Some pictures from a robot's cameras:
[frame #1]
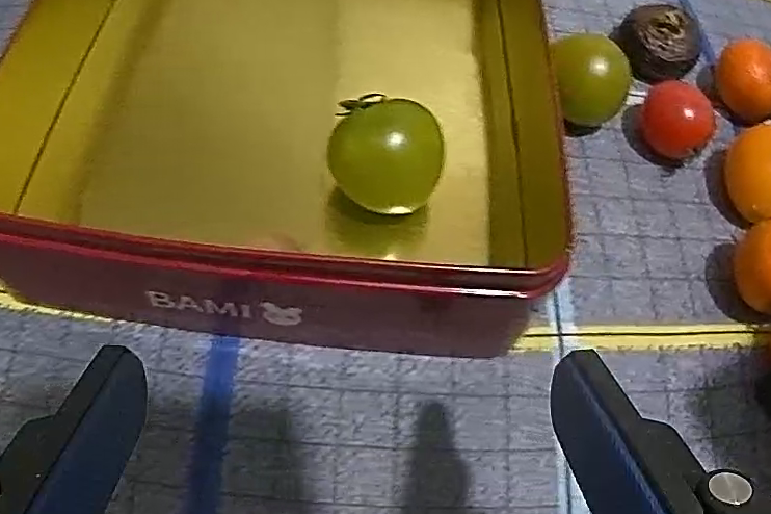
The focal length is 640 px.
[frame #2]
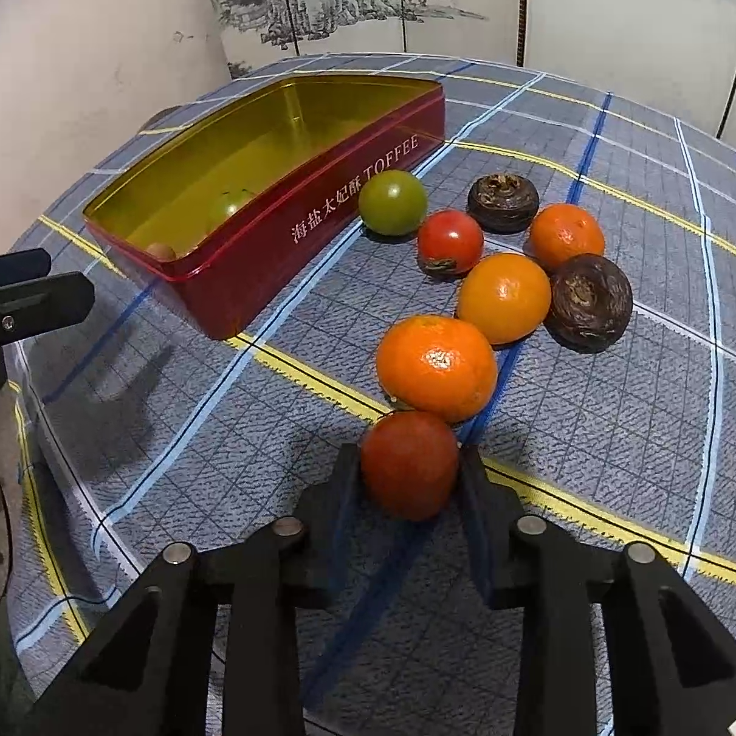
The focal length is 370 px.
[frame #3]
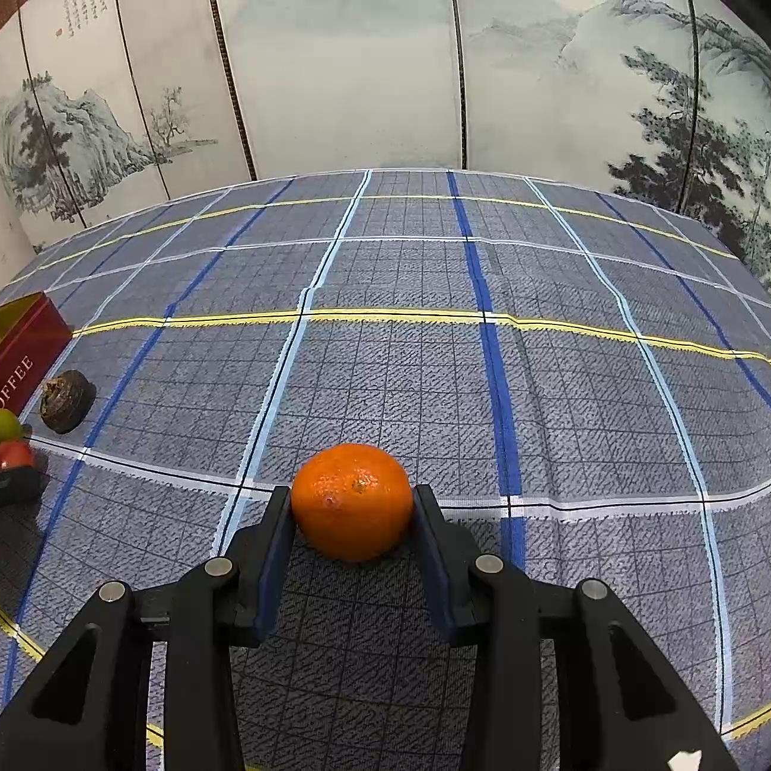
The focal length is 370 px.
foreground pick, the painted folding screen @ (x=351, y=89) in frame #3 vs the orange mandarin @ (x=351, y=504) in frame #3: the orange mandarin
